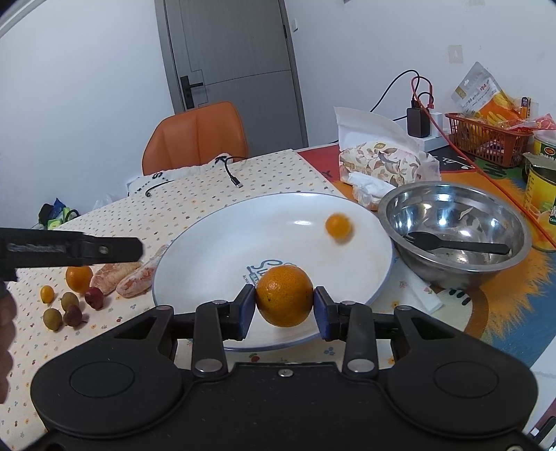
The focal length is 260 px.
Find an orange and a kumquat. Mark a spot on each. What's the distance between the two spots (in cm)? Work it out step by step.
Orange: at (284, 296), depth ~ 12.5 cm
Kumquat: at (338, 226), depth ~ 24.4 cm
Difference across the image ~ 6.2 cm
Depth difference = 24.4 - 12.5 = 11.9 cm
Straight-line distance = sqrt(difference across the image**2 + depth difference**2) = sqrt(6.2**2 + 11.9**2) = 13.4 cm
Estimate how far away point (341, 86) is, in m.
1.146
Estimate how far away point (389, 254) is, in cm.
18.1
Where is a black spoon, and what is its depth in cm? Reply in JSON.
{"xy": [452, 245], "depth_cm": 20.8}
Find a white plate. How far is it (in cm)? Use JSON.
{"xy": [209, 243], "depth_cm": 27.0}
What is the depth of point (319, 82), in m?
1.353
